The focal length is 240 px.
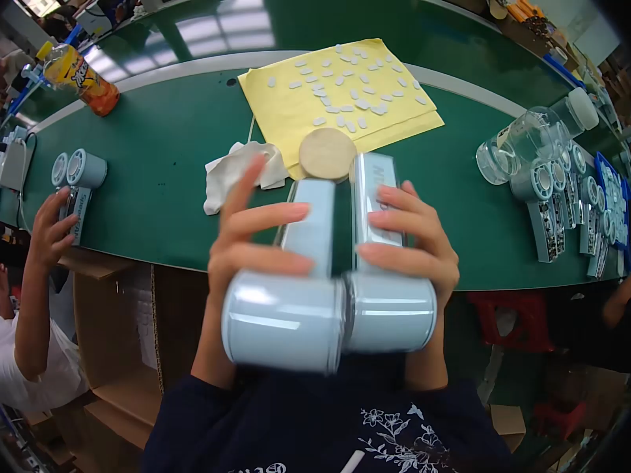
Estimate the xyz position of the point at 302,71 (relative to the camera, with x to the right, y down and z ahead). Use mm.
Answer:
(-15, -229, 280)

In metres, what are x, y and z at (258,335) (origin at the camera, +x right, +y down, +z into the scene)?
(-0.026, 0.046, 0.103)

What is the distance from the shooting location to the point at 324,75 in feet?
0.93

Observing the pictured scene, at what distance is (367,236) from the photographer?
0.17 m

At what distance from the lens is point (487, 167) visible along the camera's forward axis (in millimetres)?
264

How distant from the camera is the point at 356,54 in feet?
0.94

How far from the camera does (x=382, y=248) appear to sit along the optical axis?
14.3 centimetres

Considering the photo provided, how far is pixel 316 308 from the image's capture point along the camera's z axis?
11.0 cm

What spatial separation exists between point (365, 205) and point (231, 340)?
125 mm

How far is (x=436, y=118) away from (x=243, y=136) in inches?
10.39

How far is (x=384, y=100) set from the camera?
0.28 metres

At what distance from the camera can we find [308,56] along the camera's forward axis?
0.28 metres

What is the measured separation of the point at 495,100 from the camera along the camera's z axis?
0.58 m

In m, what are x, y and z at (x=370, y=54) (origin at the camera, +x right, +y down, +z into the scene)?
(0.089, -0.276, 0.287)
